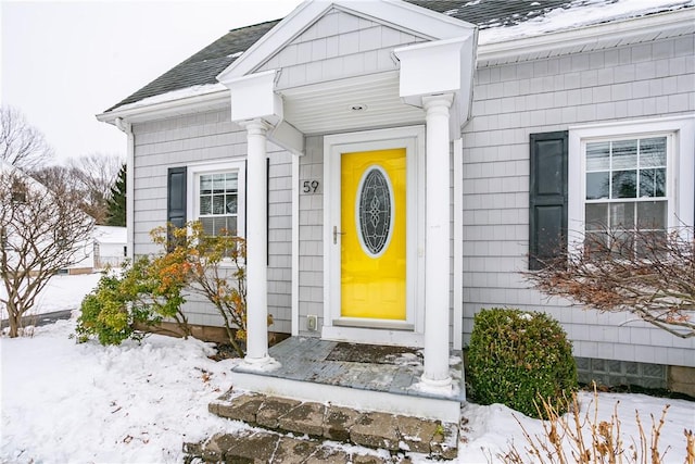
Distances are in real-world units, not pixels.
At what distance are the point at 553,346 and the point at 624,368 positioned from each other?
55.1 inches

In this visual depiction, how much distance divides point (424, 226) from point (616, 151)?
1.96 metres

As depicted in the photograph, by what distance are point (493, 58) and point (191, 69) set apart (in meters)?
4.75

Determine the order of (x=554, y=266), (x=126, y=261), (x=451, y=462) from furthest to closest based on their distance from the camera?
(x=126, y=261), (x=554, y=266), (x=451, y=462)

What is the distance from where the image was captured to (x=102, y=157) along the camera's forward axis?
26.7 metres

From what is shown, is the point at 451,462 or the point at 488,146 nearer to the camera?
the point at 451,462

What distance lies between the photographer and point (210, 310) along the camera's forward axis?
4879 millimetres

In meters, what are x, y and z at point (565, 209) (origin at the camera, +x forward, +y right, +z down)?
(3.47, 2.12, -0.22)

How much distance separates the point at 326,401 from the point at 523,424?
1493 mm

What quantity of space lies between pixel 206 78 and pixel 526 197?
4.58 metres

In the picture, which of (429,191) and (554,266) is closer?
(429,191)

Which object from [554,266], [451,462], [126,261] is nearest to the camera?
[451,462]

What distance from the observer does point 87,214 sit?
17.8 feet

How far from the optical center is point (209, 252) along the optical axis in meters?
4.09

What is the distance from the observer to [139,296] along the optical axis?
172 inches

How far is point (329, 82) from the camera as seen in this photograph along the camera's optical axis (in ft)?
9.17

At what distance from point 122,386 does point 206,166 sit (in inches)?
113

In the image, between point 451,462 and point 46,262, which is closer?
point 451,462

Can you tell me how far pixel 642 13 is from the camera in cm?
314

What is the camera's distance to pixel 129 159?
213 inches

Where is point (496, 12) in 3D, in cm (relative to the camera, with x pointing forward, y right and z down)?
(420, 176, -259)

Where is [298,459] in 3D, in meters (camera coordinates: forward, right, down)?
(2.28, -0.32, 1.45)

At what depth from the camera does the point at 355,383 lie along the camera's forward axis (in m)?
2.75
